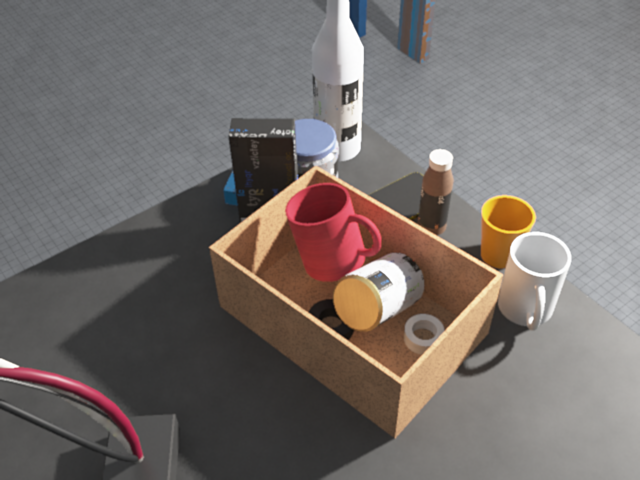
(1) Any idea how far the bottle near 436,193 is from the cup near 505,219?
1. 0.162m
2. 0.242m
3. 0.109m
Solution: 3. 0.109m
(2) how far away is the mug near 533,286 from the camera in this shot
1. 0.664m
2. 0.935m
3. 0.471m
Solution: 2. 0.935m
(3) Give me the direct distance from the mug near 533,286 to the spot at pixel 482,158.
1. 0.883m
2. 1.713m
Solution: 2. 1.713m
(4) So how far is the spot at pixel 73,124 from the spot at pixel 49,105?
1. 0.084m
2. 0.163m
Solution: 2. 0.163m
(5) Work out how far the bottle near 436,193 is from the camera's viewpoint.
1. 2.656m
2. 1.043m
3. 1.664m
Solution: 2. 1.043m
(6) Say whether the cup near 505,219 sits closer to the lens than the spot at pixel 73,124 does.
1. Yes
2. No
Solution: 1. Yes
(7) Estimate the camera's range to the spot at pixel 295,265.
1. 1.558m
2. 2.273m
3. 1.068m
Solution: 3. 1.068m
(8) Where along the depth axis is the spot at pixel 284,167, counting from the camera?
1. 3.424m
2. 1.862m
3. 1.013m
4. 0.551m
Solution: 3. 1.013m
